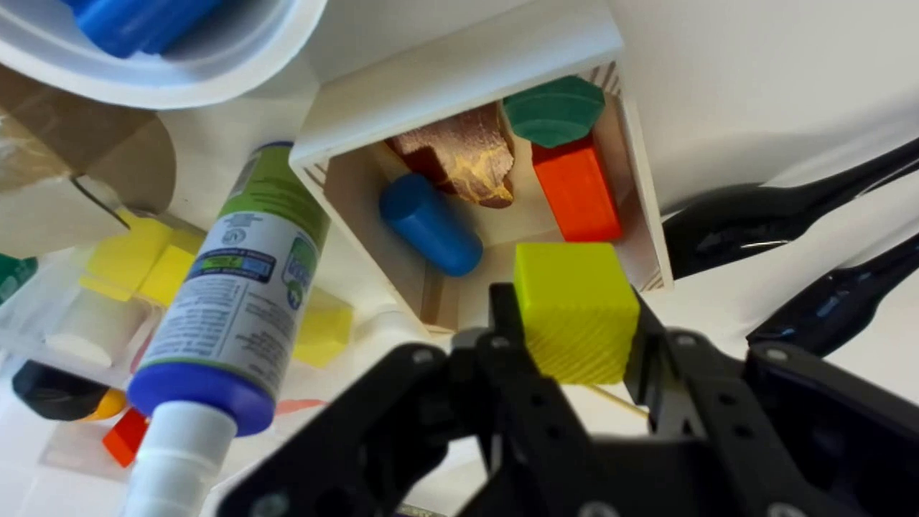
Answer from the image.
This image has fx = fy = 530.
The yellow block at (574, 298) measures 3.2 centimetres across.
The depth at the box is 18.9 centimetres.
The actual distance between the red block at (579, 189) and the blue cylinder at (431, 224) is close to 6.9 centimetres.
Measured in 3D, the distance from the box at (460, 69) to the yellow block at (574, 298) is 9.6 centimetres.
